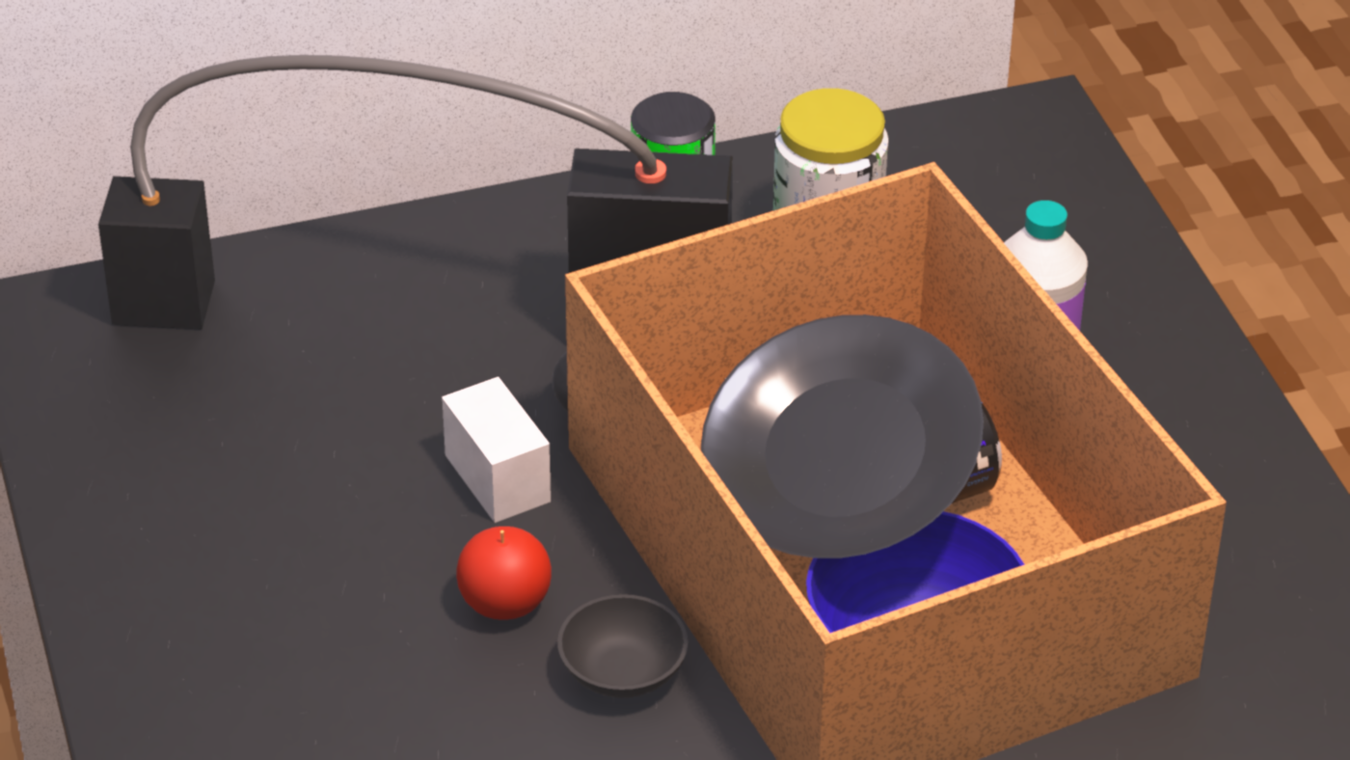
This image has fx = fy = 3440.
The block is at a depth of 2.48 metres.
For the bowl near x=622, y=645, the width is 0.09 metres.
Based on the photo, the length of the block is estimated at 0.10 metres.
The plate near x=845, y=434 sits 2.44 metres from the camera.
